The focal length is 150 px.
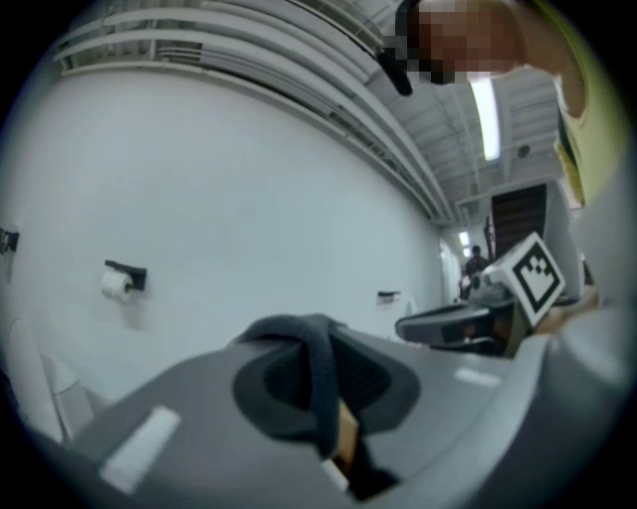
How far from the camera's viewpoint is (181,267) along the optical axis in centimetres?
51.3

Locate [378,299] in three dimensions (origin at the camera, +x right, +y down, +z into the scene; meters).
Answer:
(0.540, 0.401, 1.249)

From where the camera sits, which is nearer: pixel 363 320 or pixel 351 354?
pixel 351 354

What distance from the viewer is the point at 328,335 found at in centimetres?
9.4

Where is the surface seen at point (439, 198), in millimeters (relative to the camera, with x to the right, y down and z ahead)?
(2025, -941, 2015)

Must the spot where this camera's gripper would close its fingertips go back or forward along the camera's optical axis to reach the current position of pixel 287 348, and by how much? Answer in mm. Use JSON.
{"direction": "back", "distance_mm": 36}

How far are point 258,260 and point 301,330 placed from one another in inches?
27.44

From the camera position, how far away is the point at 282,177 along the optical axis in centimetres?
85.6

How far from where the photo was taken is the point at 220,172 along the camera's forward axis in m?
0.645

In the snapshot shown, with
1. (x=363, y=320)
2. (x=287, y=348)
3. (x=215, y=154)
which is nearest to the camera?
(x=287, y=348)

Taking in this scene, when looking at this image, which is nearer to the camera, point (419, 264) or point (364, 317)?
point (364, 317)

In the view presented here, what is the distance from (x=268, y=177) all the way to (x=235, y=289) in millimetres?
647

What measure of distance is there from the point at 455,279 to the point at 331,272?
222.31 inches

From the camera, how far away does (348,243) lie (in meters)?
1.112

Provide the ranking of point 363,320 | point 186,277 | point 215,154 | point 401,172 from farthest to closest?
point 401,172 → point 363,320 → point 215,154 → point 186,277

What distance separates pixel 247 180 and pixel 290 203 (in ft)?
0.908

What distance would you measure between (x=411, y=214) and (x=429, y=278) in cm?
114.2

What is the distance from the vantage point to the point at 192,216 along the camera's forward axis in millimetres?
559

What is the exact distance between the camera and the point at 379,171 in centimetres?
163.0

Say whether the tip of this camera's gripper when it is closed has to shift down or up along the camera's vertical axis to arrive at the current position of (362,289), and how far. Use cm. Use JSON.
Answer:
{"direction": "down", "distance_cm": 22.5}

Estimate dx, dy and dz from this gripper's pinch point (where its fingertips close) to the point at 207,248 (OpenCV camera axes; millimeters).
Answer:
(-503, -83, 479)

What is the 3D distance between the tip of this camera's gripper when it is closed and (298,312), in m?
0.755

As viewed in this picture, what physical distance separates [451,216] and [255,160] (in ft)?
10.880

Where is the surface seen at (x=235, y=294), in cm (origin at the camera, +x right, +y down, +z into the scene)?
(-38.0, 18.6, 63.3)

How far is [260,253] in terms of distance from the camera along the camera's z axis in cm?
73.0

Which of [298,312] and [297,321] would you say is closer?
[297,321]

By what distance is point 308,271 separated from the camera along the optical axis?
2.876 ft
